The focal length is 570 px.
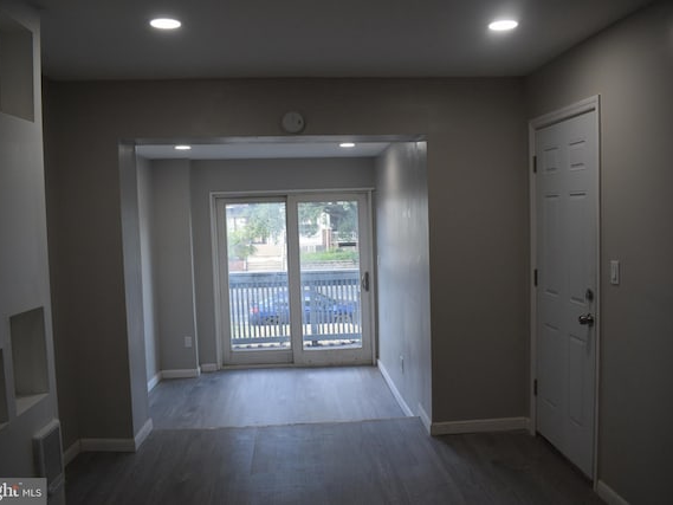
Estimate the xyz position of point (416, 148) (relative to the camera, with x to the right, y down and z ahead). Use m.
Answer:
(0.57, -0.74, 4.00)

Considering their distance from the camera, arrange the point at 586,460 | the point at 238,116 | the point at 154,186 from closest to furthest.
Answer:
the point at 586,460
the point at 238,116
the point at 154,186

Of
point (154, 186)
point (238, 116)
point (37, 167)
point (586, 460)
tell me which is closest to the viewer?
point (37, 167)

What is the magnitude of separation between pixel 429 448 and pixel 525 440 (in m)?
0.63

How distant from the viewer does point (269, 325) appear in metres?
6.89

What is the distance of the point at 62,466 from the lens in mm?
2390

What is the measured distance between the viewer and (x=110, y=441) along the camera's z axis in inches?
144

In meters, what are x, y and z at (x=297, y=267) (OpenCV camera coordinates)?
(-0.46, 0.18, 6.77)

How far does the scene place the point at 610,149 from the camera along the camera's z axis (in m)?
2.72

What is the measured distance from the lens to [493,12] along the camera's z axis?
8.25 feet

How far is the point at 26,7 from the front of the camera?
226 centimetres

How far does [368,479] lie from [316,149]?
11.7 ft

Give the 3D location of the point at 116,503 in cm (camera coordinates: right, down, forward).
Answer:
(-115, 131, 298)

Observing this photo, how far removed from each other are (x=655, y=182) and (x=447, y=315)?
1.63 meters

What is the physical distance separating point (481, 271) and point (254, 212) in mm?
3660

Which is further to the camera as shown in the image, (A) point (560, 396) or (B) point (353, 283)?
(B) point (353, 283)

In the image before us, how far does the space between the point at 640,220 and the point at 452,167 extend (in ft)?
4.51

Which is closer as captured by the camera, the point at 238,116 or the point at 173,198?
the point at 238,116

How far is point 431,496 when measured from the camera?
2.97 m

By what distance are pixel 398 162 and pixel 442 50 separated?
1.91 m

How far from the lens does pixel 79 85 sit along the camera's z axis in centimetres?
354

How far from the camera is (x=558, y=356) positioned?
11.0 feet

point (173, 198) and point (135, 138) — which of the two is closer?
point (135, 138)
